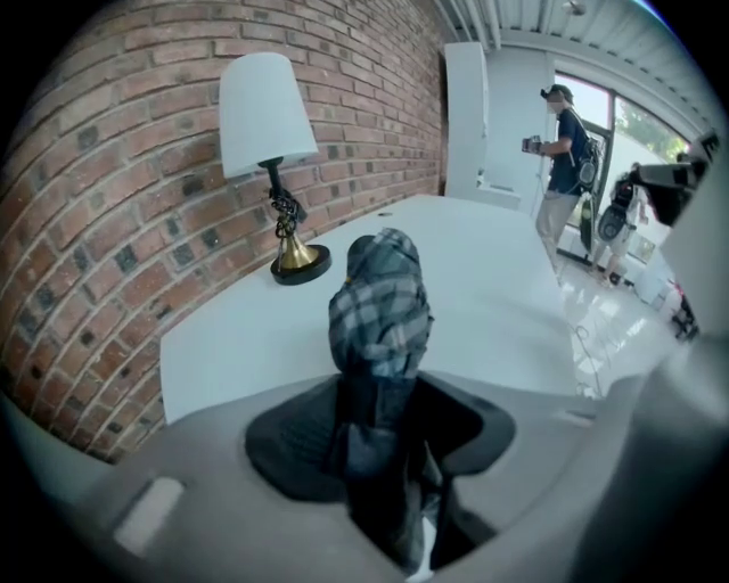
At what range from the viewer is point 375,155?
566 mm

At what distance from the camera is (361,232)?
482 mm

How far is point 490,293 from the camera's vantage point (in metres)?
0.255

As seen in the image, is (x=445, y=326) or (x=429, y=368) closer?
(x=429, y=368)

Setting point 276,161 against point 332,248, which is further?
point 332,248

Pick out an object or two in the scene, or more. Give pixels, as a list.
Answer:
- folded plaid umbrella (382, 308)

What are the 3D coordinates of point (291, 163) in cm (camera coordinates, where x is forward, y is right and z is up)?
(34.3, -20.0, 30.4)

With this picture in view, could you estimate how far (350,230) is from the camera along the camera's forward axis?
50.2cm

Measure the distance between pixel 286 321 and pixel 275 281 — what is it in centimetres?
12.4

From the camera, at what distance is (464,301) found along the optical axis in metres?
0.247

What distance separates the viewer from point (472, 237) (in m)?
0.427

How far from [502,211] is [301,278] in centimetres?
88.5

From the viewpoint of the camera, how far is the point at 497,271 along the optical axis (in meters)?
0.299

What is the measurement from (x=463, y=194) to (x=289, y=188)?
131.2 cm

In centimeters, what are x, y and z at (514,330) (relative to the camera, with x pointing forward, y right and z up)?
(19.4, 19.5, -6.0)

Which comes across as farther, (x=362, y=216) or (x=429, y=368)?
(x=362, y=216)

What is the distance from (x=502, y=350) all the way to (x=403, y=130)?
37.34 inches

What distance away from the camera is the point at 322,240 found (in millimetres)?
458
